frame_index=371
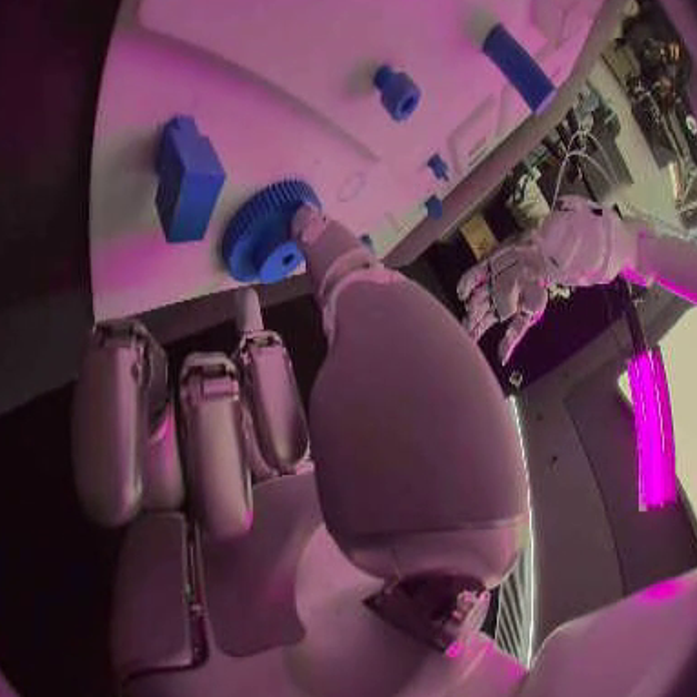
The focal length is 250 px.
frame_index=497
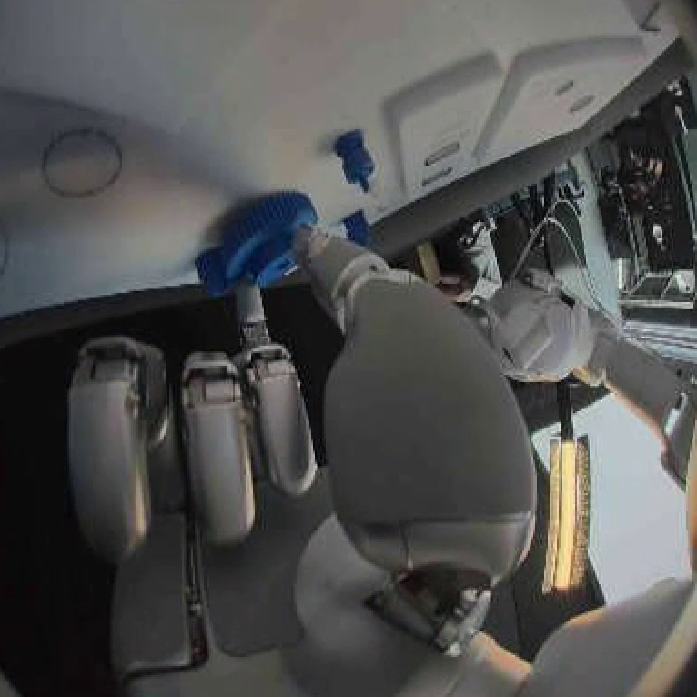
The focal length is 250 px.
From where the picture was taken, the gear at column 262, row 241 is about 4.7 inches away.
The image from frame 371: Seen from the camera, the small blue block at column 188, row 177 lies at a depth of 1.8 inches.
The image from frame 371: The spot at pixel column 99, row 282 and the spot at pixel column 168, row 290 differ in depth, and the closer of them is the spot at pixel column 99, row 282.
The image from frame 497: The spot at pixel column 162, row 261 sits 4.3 inches from the camera.
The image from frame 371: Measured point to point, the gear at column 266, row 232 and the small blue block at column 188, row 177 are 2.6 inches apart.
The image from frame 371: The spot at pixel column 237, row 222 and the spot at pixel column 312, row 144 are 1.8 inches apart.
